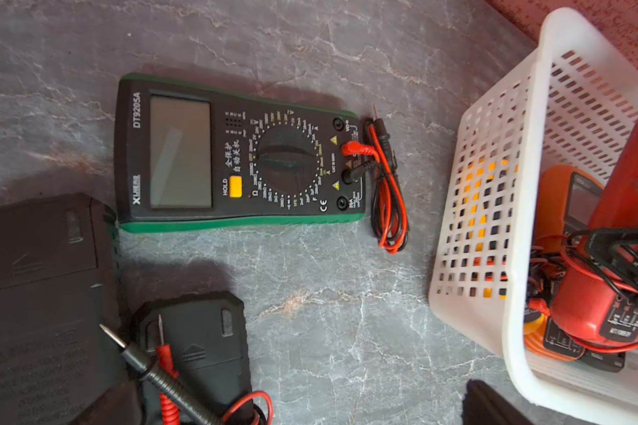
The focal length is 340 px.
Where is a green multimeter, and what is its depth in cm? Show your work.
Position in the image: (222, 157)
Edges: (114, 154), (343, 143)
Span in pixels = sqrt((343 - 114)^2 + (154 - 143)^2) = 229 px
Real span: about 14.9 cm
Depth = focal length * real span / span in pixels = 340 * 14.9 / 229 = 22.1 cm
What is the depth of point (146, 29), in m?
0.23
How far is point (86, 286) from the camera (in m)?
0.16
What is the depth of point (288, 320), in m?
0.25
